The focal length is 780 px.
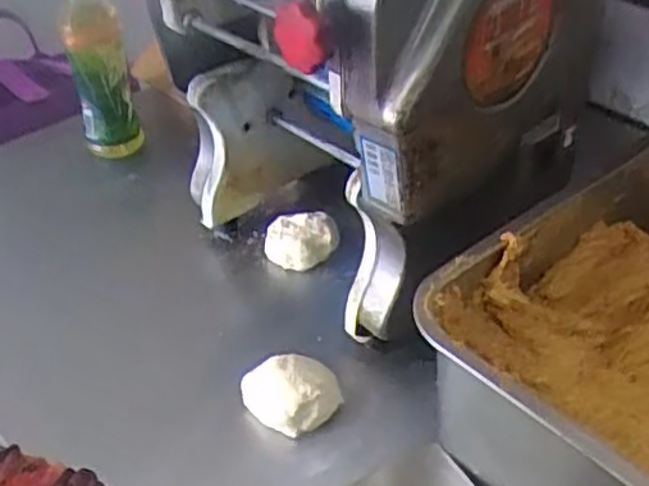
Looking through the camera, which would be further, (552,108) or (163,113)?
(163,113)

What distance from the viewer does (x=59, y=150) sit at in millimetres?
935

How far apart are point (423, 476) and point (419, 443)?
0.03 m

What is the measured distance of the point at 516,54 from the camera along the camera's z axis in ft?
1.78

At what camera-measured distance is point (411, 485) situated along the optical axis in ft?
1.89

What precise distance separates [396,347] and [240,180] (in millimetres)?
228

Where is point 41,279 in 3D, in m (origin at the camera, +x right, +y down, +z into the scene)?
(-0.359, 0.046, 0.980)

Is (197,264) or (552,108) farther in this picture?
(197,264)

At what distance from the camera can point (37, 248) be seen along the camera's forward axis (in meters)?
0.98

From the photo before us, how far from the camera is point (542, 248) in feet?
2.01

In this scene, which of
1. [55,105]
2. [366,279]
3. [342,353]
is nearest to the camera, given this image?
[366,279]

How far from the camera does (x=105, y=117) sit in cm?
88.0

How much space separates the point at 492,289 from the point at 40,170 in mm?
629

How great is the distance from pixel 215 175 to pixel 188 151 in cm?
26.2

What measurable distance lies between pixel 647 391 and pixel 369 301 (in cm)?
21.5

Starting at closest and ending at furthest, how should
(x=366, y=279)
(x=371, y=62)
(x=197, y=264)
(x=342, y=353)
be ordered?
1. (x=371, y=62)
2. (x=366, y=279)
3. (x=342, y=353)
4. (x=197, y=264)

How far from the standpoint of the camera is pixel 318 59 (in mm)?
479

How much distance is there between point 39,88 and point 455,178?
66.5 centimetres

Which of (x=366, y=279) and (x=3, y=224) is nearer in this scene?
(x=366, y=279)

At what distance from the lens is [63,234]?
37.66 inches

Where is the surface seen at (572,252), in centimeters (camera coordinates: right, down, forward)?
(20.0, 0.8, 63.3)

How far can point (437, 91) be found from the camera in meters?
0.52

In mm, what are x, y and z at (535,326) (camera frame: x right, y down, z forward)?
(158, 63, 589)
